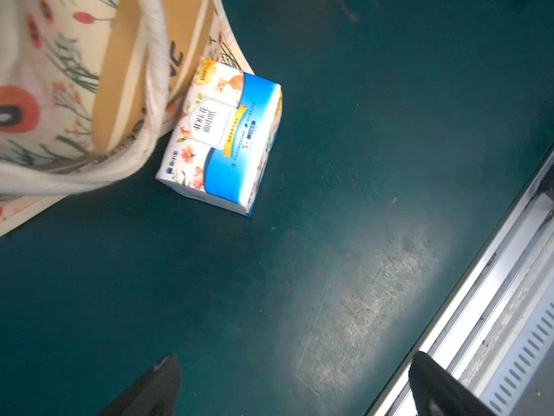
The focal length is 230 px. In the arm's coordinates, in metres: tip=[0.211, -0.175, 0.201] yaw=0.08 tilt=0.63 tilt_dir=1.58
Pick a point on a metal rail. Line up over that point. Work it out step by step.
Metal rail: at (504, 288)
Where the gripper would land: (285, 290)
Gap right in the picture ~ 0.283 m
Gap up in the picture ~ 0.001 m
Picture right, in the arm's axes = (cos(yaw), sin(yaw)) = (cos(0.08), sin(0.08)) = (0.997, 0.080)
Picture up, in the arm's axes = (-sin(yaw), cos(yaw)) = (-0.080, 0.997)
Move = gap right * picture right + gap up * picture up = 0.283 * (0.997, 0.080) + 0.001 * (-0.080, 0.997) = (0.282, 0.024) m
Goal = tip + move = (0.211, -0.175) + (0.282, 0.024) = (0.493, -0.151) m
Length of the move = sqrt(0.282**2 + 0.024**2) = 0.283 m
Lined up before moving (within 0.02 m)? 0.283 >= 0.02, so no
